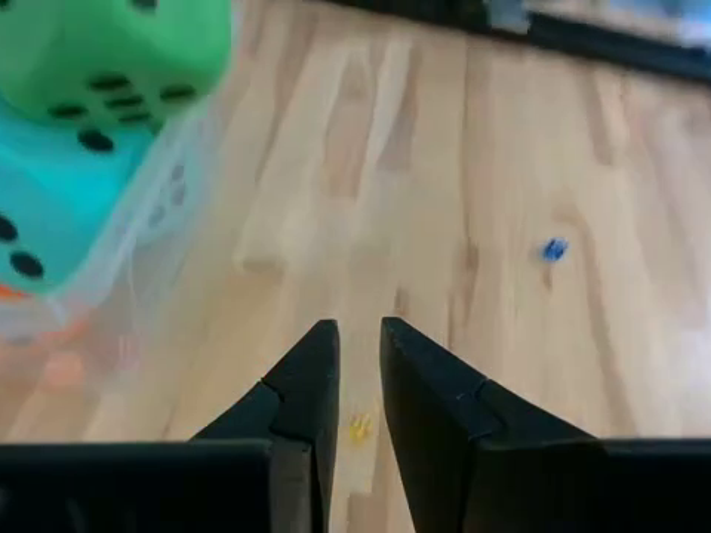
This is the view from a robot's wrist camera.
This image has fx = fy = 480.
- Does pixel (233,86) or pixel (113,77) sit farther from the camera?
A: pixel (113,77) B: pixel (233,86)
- B
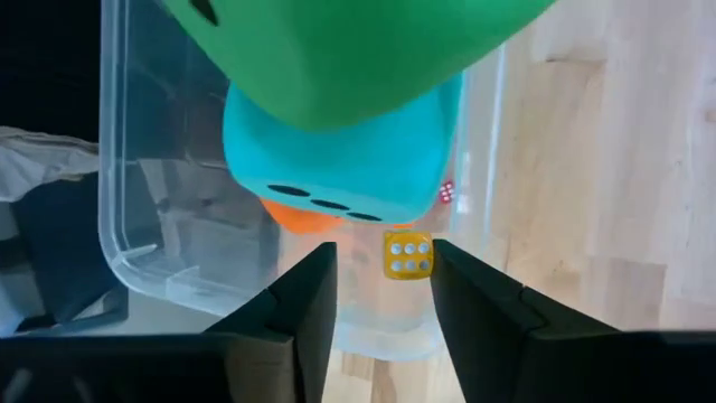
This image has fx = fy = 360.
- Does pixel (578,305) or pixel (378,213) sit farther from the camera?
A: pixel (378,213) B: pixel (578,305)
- B
